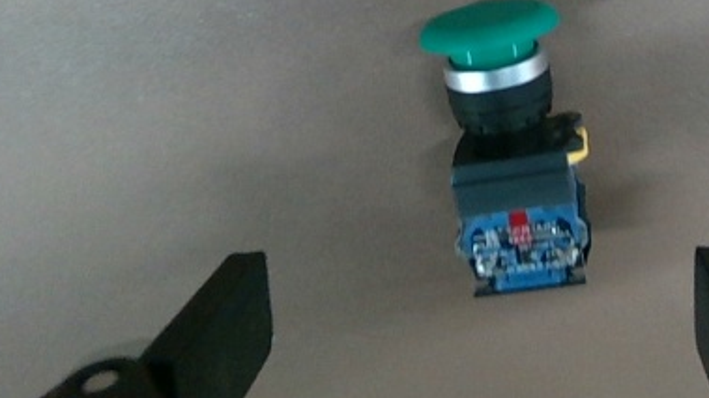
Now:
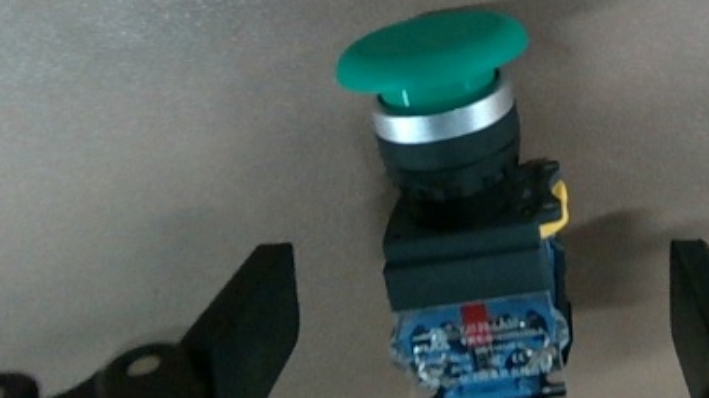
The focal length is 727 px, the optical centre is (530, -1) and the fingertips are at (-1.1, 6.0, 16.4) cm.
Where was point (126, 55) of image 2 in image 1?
[252, 32]
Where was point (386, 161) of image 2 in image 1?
[453, 105]
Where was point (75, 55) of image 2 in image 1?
[213, 32]
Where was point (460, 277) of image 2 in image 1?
[507, 193]
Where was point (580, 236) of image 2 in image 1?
[597, 174]
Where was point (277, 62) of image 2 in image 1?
[366, 37]
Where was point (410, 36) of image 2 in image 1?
[473, 15]
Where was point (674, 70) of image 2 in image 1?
[669, 44]
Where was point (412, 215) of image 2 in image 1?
[472, 147]
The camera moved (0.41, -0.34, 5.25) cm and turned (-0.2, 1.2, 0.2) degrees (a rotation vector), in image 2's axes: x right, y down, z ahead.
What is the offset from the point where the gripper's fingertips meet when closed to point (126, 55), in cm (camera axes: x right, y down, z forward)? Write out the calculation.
In image 1: (252, 32)
Lens distortion: small
Without the rotation = (252, 32) rotated by (0.2, -1.2, -0.2) degrees = (235, 31)
Shift in x = 235 - 126 = 109 px
Pixels from centre = 235 - 530 = -295 px
Depth = (focal length × move right - pixels from centre × move ahead) / shift = (727 × 0.41 - (-295) × 5.25) / 109 = (298.07 - (-1548.75)) / 109 = 1846.82 / 109 = 16.9 cm
Right of the camera = (x - centre x) × depth / focal length = (126 - 530) × 16.9 / 727 = -9.4 cm
Down from the camera = (y - centre y) × depth / focal length = (55 - (-1)) × 16.9 / 727 = 1.3 cm
Offset = (right, down, depth) - fingertips = (-9.4, 1.3, 16.9) - (-1.1, 6.0, 16.4) = (-8.3, -4.7, 0.5) cm
Would closing now pinch that exact spot? no
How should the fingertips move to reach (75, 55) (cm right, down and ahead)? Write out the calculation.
In image 1: (213, 32)
Lens distortion: small
Without the rotation = (213, 32) rotated by (0.2, -1.2, -0.2) degrees = (195, 31)
Shift in x = 195 - 75 = 120 px
Pixels from centre = 195 - 530 = -335 px
Depth = (focal length × move right - pixels from centre × move ahead) / shift = (727 × 0.41 - (-335) × 5.25) / 120 = (298.07 - (-1758.75)) / 120 = 2056.82 / 120 = 17.1 cm
Right of the camera = (x - centre x) × depth / focal length = (75 - 530) × 17.1 / 727 = -10.7 cm
Down from the camera = (y - centre y) × depth / focal length = (55 - (-1)) × 17.1 / 727 = 1.3 cm
Offset = (right, down, depth) - fingertips = (-10.7, 1.3, 17.1) - (-1.1, 6.0, 16.4) = (-9.6, -4.7, 0.7) cm
Would closing now pinch that exact spot? no
